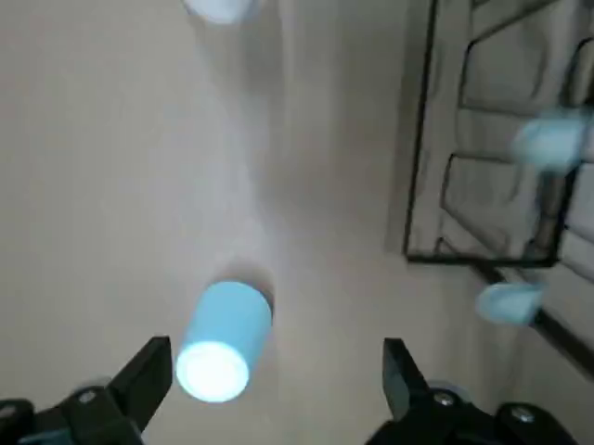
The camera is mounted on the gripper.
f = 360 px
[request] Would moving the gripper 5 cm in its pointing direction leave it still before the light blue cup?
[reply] Yes
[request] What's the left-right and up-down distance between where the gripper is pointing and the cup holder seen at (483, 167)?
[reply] 16.0 cm to the right and 8.2 cm up
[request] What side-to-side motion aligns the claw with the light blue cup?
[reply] 5.1 cm to the left
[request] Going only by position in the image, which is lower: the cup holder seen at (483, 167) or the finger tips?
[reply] The finger tips
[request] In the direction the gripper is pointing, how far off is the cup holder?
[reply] Roughly 15.8 cm
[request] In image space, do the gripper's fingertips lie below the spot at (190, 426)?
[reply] No
